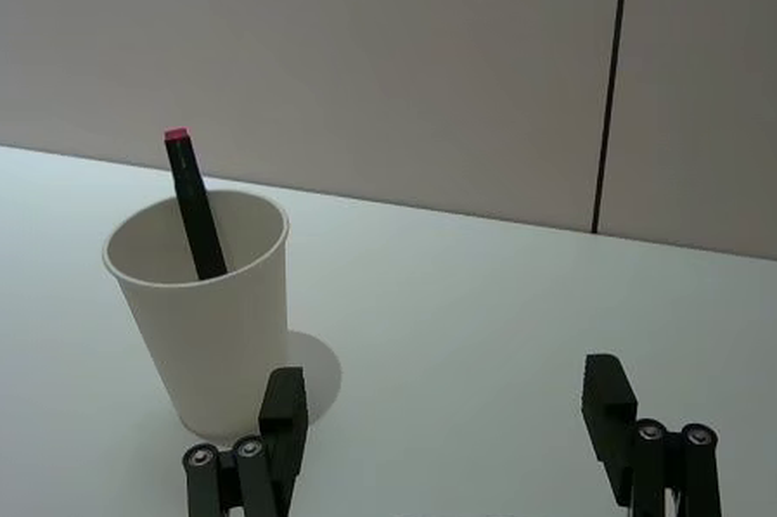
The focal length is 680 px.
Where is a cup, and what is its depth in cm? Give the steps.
Position in the image: (213, 332)
Opposite edges: (148, 345), (285, 278)
Span in the image = sqrt((285 - 148)**2 + (345 - 278)**2) = 153 px
Actual span ~ 7.2 cm
Depth = focal length * actual span / span in the image = 680 * 7.2 / 153 = 32.0 cm
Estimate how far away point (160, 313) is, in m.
0.308
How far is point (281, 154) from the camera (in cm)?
58.5
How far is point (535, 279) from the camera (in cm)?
48.2
